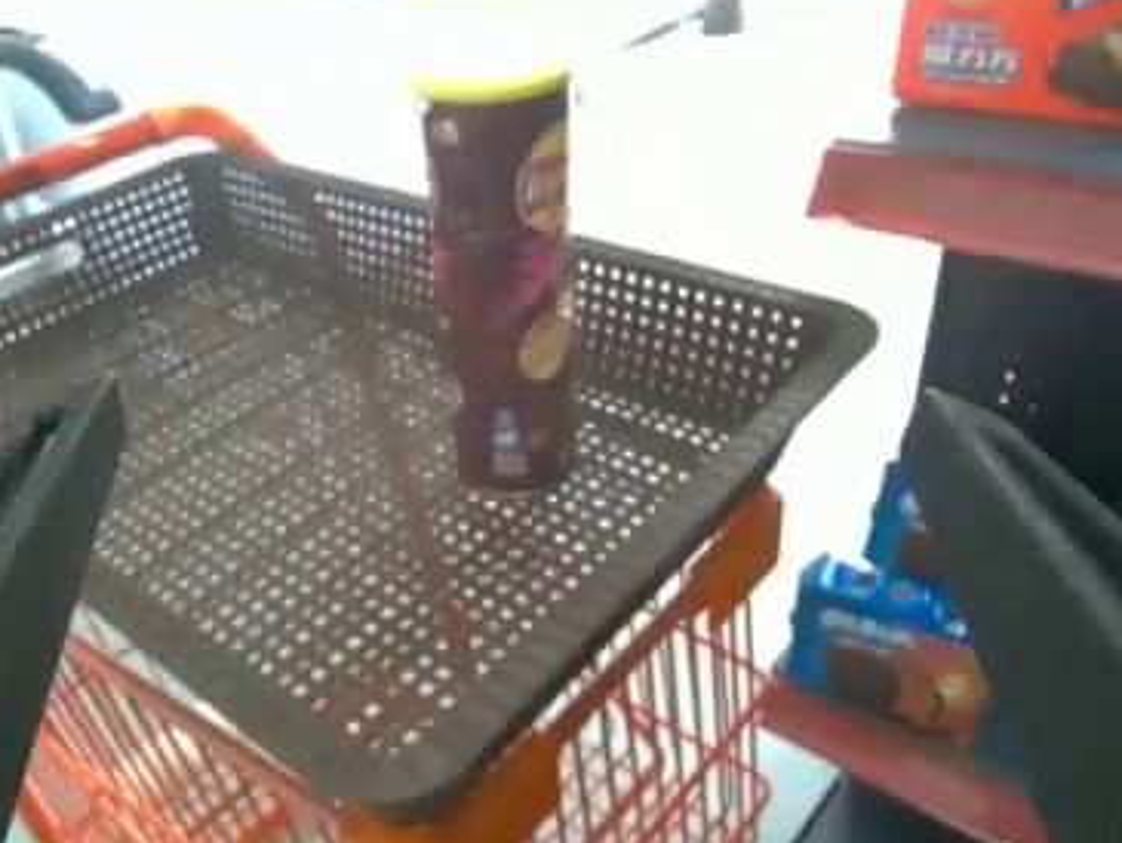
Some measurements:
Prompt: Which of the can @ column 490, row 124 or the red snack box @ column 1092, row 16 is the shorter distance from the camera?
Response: the can

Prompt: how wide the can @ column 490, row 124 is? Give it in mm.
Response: around 61 mm

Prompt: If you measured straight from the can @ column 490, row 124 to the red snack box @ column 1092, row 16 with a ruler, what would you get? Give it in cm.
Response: around 32.8 cm

